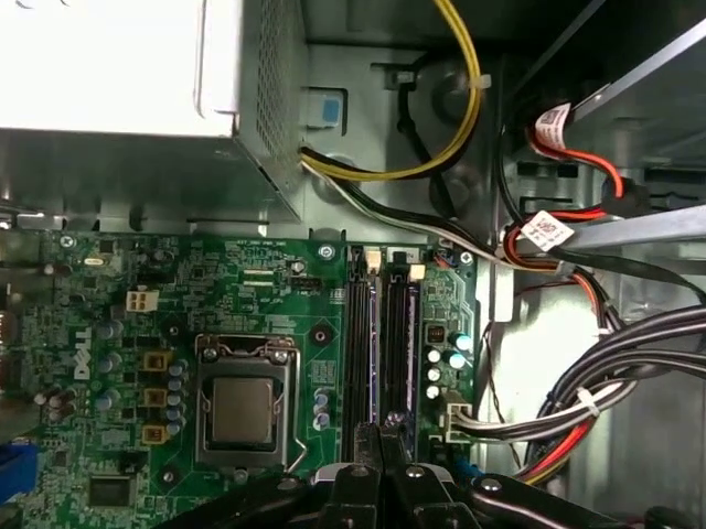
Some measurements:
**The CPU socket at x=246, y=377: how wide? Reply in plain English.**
Approximately 48 mm.

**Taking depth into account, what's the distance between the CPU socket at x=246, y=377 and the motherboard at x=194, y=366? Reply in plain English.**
About 28 mm apart.

